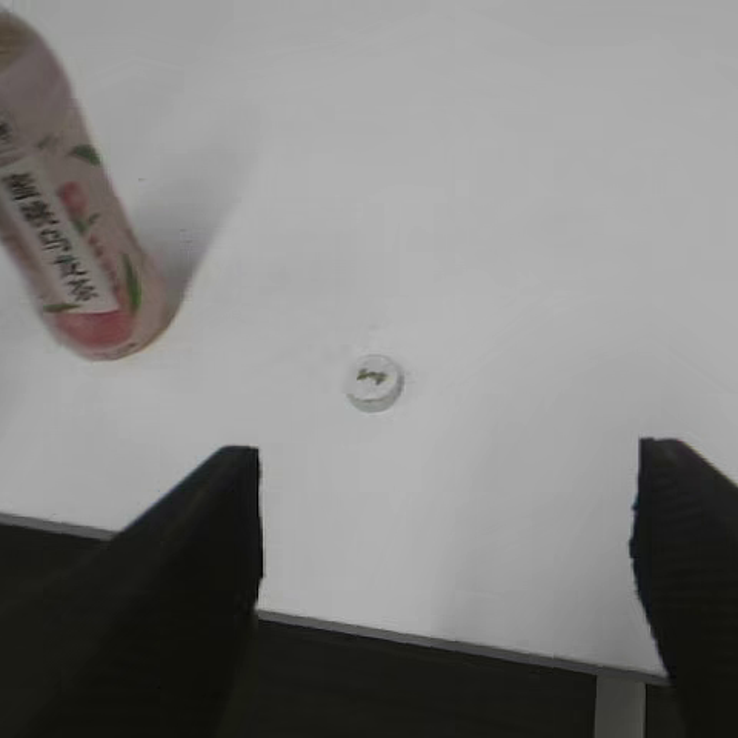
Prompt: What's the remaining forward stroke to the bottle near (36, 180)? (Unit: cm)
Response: 24.7 cm

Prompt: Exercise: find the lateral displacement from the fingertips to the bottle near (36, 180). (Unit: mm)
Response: 182 mm left

